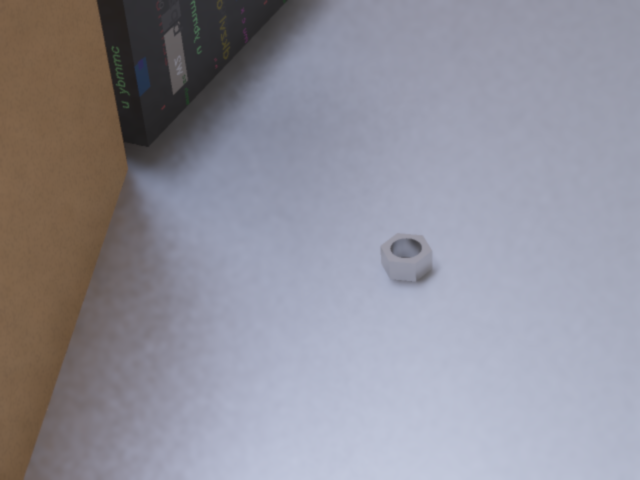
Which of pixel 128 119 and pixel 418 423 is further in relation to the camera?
pixel 128 119

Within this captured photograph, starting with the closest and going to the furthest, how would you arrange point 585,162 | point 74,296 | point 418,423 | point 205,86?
point 418,423
point 74,296
point 585,162
point 205,86

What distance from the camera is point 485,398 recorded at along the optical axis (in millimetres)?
343

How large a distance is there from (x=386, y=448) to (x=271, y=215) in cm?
10.2

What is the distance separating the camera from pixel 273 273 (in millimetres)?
387

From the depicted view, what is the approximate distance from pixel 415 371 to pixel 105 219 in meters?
0.112

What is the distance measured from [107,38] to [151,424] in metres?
0.135

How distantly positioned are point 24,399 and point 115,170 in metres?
0.105

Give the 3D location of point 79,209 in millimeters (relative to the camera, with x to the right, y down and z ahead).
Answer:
(-67, -9, 379)

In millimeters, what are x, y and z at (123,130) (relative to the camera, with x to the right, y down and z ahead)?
(-64, -36, 441)

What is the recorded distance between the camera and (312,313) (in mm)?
372

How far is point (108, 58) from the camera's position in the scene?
0.425 m

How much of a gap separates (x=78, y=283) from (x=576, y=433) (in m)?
0.142

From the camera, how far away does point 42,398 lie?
346 millimetres

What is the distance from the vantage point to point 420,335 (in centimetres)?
36.3

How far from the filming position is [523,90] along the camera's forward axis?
45.4cm

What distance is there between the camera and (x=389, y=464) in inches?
12.89

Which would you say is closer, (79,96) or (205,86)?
(79,96)

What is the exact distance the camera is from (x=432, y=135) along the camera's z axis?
43.7 cm

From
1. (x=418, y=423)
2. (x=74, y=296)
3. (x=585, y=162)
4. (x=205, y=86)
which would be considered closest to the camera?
(x=418, y=423)

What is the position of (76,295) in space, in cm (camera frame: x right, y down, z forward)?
(-6.7, 1.5, 37.6)

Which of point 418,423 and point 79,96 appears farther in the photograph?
point 79,96

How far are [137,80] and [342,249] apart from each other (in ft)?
0.291
